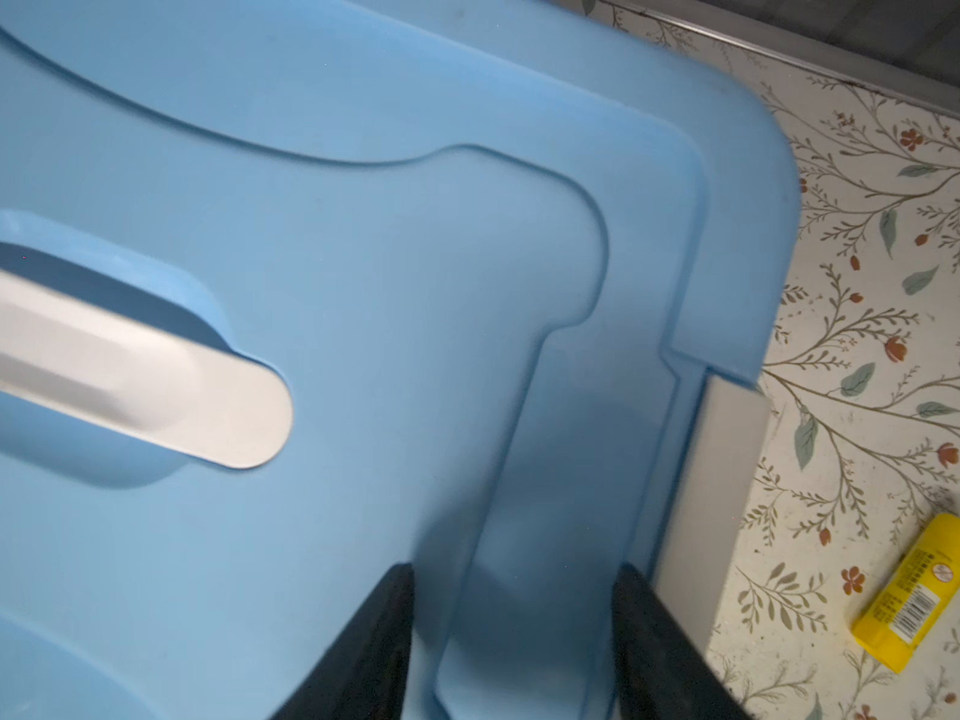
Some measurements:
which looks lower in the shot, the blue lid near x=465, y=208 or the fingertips the fingertips
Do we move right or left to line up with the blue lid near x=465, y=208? left
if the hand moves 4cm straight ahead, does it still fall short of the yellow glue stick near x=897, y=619 yes
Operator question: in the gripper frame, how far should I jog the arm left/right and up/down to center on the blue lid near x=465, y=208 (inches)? left 0.4, up 2.8
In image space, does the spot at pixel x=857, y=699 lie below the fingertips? yes
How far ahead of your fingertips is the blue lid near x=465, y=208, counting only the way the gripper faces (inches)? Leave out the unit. 1.9
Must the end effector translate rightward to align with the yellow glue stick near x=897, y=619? yes
